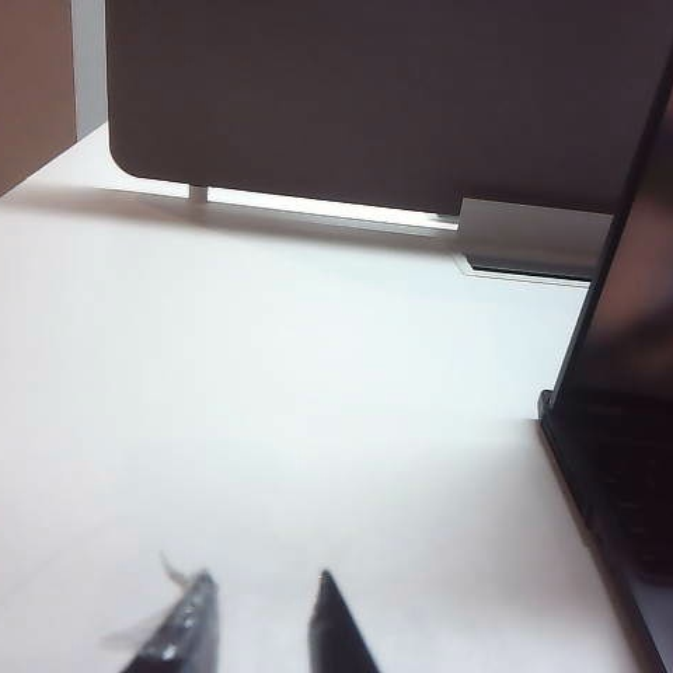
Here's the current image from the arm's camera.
Question: Gripper needs to go left or right to reach the laptop?
Answer: right

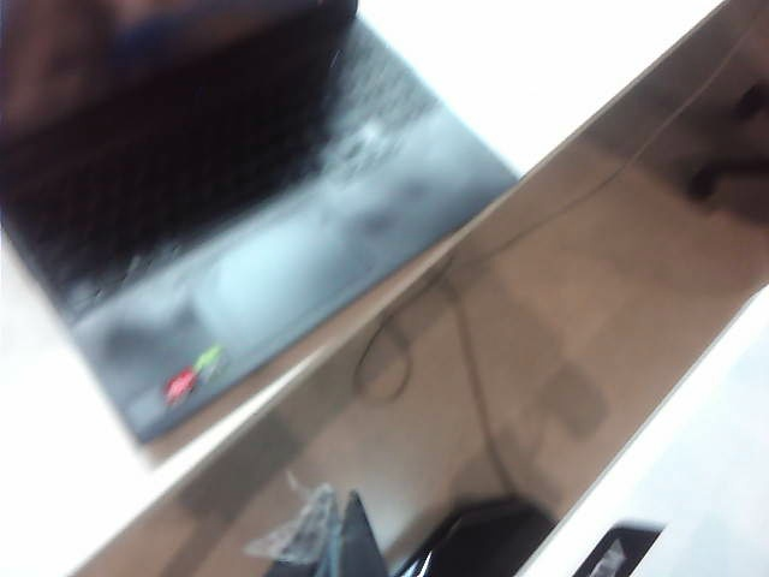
Question: Gripper needs to go left or right to reach the laptop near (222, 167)?
Answer: left

